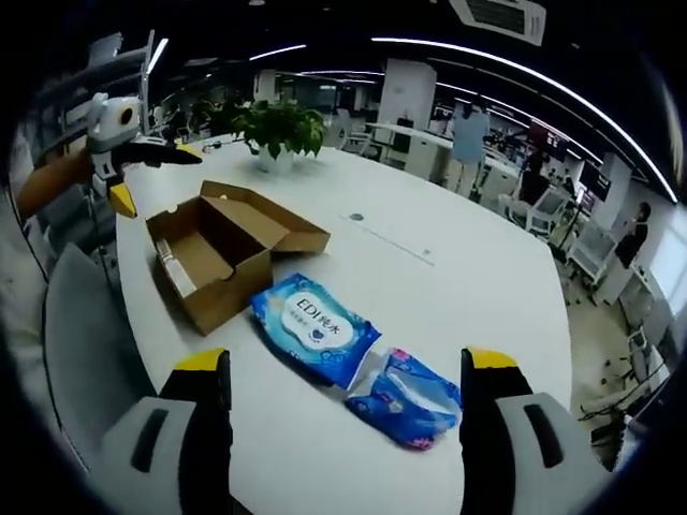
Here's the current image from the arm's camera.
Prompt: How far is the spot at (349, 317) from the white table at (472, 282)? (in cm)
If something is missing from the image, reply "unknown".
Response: 32.4 cm

